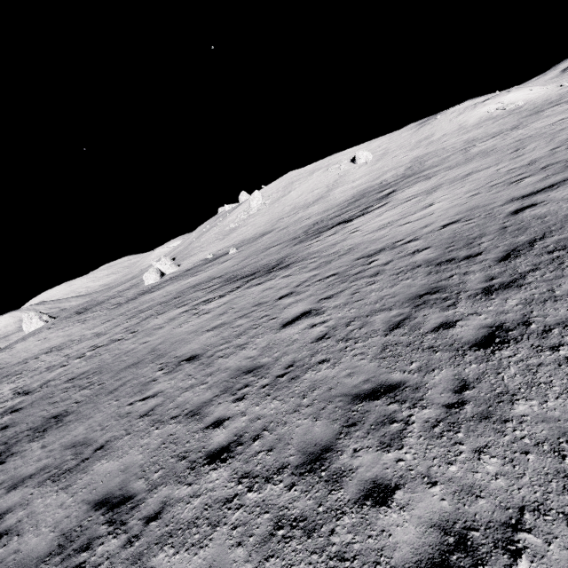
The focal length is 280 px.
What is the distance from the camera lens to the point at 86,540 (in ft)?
17.0

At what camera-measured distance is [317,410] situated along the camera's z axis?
5.78 metres

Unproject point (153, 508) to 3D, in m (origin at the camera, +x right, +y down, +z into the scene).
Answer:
(-2.41, 4.14, 5.22)

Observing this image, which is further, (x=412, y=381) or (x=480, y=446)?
(x=412, y=381)

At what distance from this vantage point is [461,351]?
560cm

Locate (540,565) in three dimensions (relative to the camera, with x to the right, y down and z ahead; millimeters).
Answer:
(2424, 2659, 2680)

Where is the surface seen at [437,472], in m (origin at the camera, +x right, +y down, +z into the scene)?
(2.04, 2.52, 3.79)

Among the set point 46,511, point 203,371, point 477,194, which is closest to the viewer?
point 46,511

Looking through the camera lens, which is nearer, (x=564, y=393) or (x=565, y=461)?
(x=565, y=461)

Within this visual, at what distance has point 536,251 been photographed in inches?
310

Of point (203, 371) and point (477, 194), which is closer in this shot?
point (203, 371)

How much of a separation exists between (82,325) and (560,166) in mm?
44736

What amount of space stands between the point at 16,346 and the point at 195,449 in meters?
48.6

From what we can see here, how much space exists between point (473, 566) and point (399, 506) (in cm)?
87

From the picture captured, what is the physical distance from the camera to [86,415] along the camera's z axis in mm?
10461

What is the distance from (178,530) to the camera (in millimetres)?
4605

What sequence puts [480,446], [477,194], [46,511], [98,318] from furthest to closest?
[98,318] → [477,194] → [46,511] → [480,446]

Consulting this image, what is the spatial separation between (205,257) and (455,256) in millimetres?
41410

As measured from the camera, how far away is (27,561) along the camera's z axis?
210 inches

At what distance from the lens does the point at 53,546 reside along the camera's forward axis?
212 inches

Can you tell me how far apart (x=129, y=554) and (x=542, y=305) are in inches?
347

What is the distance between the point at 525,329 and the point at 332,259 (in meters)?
10.8

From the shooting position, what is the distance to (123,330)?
72.7ft
